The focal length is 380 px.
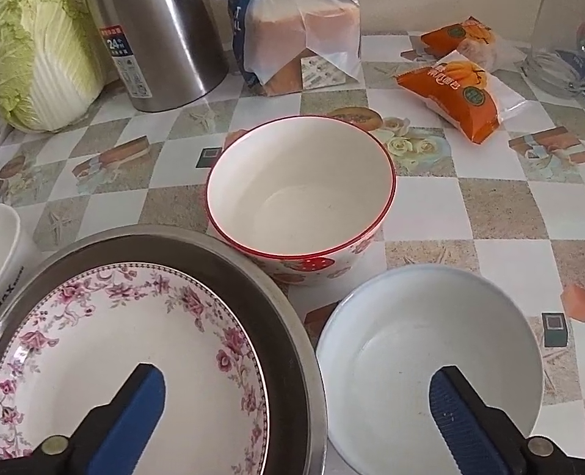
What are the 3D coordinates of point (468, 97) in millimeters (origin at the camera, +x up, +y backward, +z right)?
(124, -286, 153)

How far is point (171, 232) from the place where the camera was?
0.707ft

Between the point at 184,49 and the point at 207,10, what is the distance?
0.175 feet

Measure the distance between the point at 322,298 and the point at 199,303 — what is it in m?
0.083

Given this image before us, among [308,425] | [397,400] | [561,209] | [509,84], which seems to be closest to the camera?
[308,425]

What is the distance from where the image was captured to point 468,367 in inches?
7.21

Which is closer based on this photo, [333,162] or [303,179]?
[333,162]

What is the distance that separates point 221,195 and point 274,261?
0.069 meters

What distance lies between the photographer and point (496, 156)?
0.953ft

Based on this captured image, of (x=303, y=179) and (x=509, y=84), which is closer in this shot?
(x=303, y=179)

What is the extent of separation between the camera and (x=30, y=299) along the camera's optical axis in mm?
203

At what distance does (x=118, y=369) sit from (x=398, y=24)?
1.620ft

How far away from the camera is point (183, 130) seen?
1.177 feet

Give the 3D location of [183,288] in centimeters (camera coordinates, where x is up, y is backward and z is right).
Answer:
(-2.8, -20.1, -6.1)

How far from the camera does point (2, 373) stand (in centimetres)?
17.3

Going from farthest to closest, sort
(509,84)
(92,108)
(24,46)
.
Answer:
(92,108)
(509,84)
(24,46)

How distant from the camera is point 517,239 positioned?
243 mm

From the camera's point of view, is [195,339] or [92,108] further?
[92,108]

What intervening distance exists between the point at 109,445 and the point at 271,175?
227 mm

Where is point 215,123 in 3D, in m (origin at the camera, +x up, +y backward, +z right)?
(0.115, -0.356, -0.076)

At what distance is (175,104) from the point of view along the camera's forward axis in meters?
0.387

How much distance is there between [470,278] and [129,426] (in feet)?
0.550

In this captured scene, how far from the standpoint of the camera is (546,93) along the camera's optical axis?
339 mm
